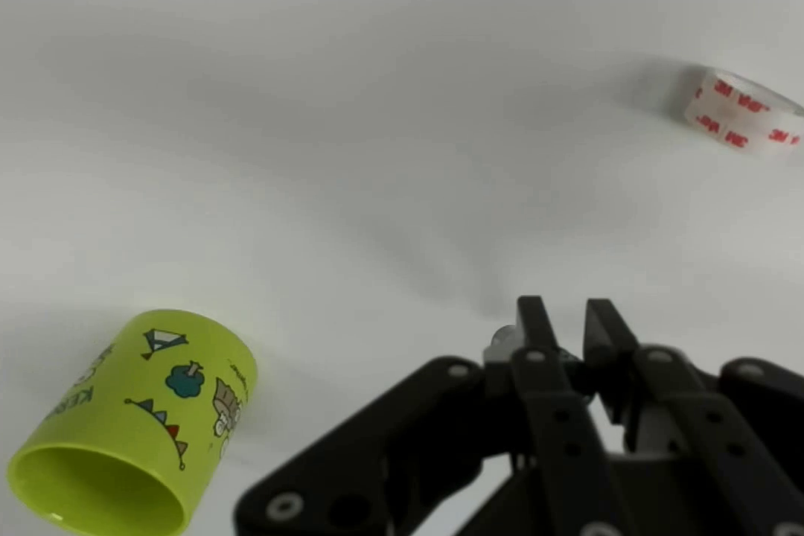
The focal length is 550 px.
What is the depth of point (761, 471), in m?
0.08
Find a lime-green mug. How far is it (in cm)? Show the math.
Position in the image: (151, 395)
Opposite edges: (69, 390), (217, 464)
Size in the image = √((217 − 69)² + (464 − 390)²) = 165 px
True size ≈ 8.0 cm
Distance from the camera = focal length × true size / size in the image = 550 × 8.0 / 165 = 26.7 cm
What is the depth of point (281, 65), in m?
0.24
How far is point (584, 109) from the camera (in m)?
0.24
